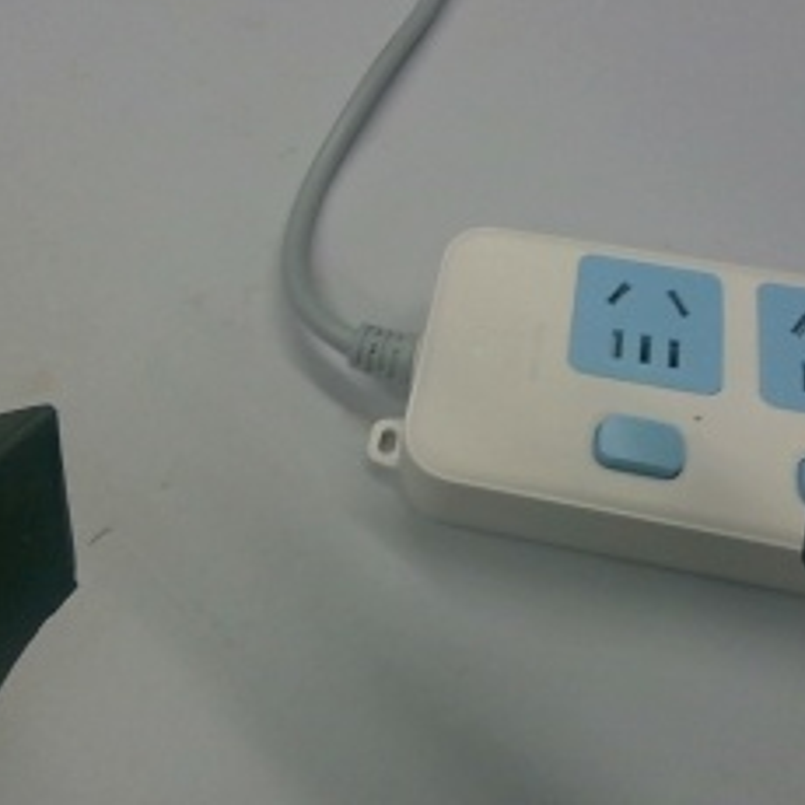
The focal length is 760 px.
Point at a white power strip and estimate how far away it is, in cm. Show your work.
Position in the image: (631, 376)
Edges: (724, 576), (771, 275)
Size in pixels = √((771 − 724)² + (576 − 275)²) = 305 px
Physical size ≈ 7.2 cm
Depth = focal length × physical size / size in pixels = 760 × 7.2 / 305 = 17.9 cm
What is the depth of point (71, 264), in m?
0.229
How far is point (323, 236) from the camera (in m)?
0.231
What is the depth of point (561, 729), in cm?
16.2
